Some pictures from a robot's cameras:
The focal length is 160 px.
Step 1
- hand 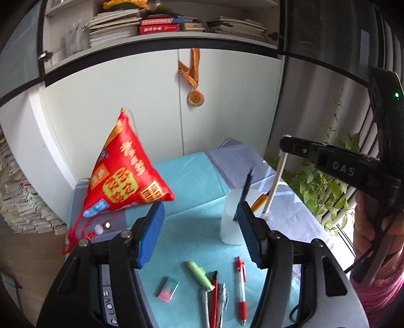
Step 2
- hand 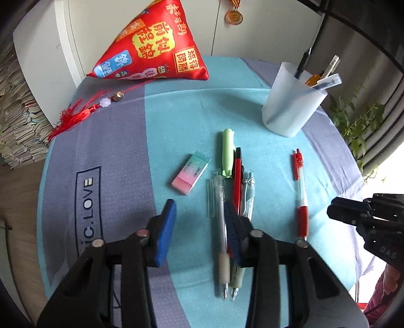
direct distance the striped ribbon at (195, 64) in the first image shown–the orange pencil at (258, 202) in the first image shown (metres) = 0.491
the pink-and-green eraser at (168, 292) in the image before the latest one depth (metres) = 0.185
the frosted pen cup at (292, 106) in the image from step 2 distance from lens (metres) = 0.167
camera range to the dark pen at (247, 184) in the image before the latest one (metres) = 0.239
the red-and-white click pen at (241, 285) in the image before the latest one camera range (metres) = 0.201
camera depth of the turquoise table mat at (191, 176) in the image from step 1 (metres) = 0.400
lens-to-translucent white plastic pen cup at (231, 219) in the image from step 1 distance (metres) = 0.212
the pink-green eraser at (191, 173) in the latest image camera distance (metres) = 0.158
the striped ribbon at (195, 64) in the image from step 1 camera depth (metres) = 0.467
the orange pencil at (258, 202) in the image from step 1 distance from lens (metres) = 0.235
